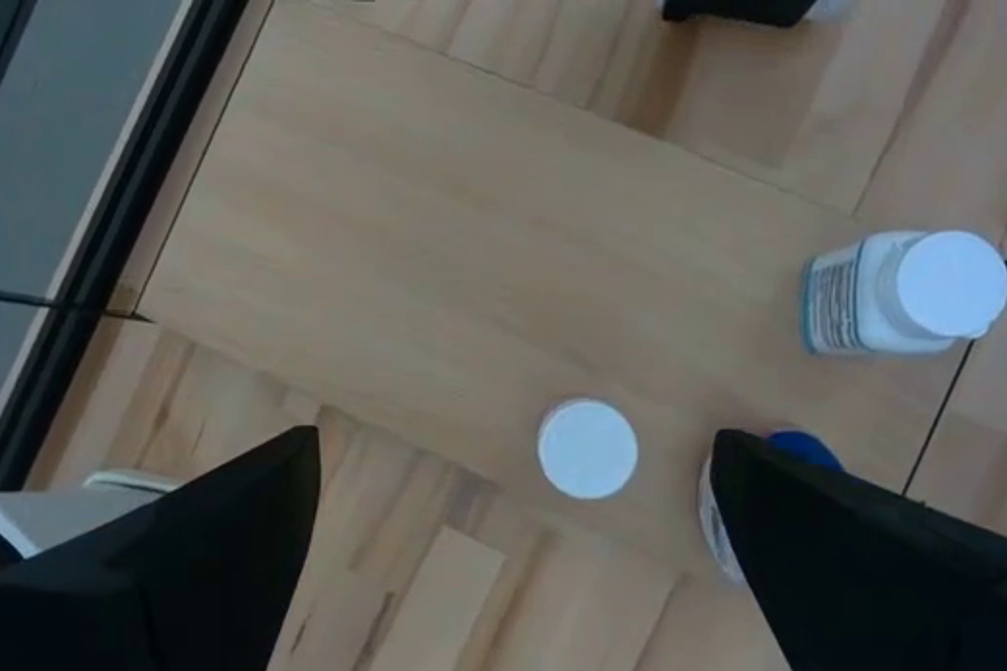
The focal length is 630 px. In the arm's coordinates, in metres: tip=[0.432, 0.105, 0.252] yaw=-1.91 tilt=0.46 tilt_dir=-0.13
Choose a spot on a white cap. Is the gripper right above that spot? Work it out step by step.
White cap: pixel (586, 443)
Spot straight below the gripper: (535, 439)
Error right in the image ≈ 0.020 m
Error up in the image ≈ -0.002 m
Image right, in the arm's axes = (cos(yaw), sin(yaw)) = (cos(-1.91), sin(-1.91)) = (-0.333, -0.943)
Image up, in the arm's axes = (-sin(yaw), cos(yaw)) = (0.943, -0.333)
Move = error right × image right + error up × image up = 0.020 × (-0.333, -0.943) + (-0.002) × (0.943, -0.333) = (-0.009, -0.018) m
Target = tip + move = (0.432, 0.105) + (-0.009, -0.018) = (0.423, 0.087) m
Length of the move = √((-0.009)² + (-0.018)²) = 0.02012 m
Lined up (within 0.02 m)? 0.02012 ≥ 0.02, so no
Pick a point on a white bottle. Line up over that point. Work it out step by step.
White bottle: pixel (907, 291)
Spot straight below the gripper: (535, 439)
Error right in the image ≈ 0.138 m
Error up in the image ≈ 0.054 m
Image right, in the arm's axes = (cos(yaw), sin(yaw)) = (cos(-1.91), sin(-1.91)) = (-0.333, -0.943)
Image up, in the arm's axes = (-sin(yaw), cos(yaw)) = (0.943, -0.333)
Move = error right × image right + error up × image up = 0.138 × (-0.333, -0.943) + 0.054 × (0.943, -0.333) = (0.005, -0.148) m
Target = tip + move = (0.432, 0.105) + (0.005, -0.148) = (0.437, -0.043) m
Length of the move = √(0.005² + (-0.148)²) = 0.148 m
Lined up before the move (within 0.02 m)? 0.148 ≥ 0.02, so no
